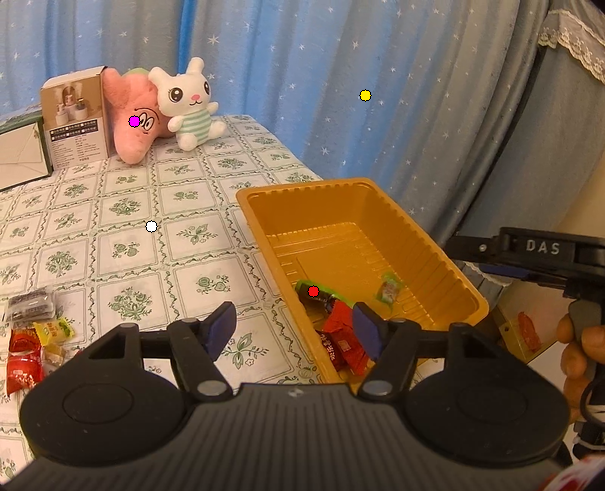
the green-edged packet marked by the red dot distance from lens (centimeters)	28.7
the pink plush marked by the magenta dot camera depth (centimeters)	45.6
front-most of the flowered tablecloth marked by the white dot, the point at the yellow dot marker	flowered tablecloth marked by the white dot
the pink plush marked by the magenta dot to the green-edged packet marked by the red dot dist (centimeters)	47.0
